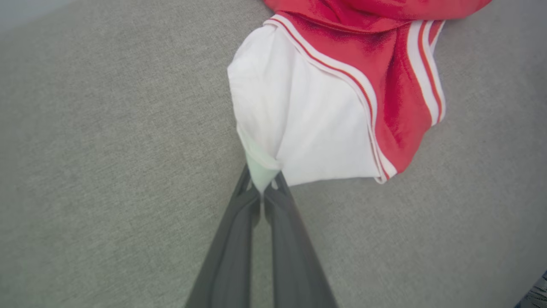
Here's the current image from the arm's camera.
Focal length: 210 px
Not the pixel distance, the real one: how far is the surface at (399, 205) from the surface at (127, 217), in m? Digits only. 0.205
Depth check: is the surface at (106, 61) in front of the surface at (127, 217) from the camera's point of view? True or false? False.
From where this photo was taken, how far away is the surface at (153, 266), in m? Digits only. 0.142
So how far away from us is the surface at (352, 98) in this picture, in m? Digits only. 0.142
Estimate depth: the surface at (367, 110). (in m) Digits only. 0.144
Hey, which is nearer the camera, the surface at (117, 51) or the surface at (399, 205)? surface at (399, 205)
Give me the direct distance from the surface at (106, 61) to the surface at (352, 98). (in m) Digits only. 0.217
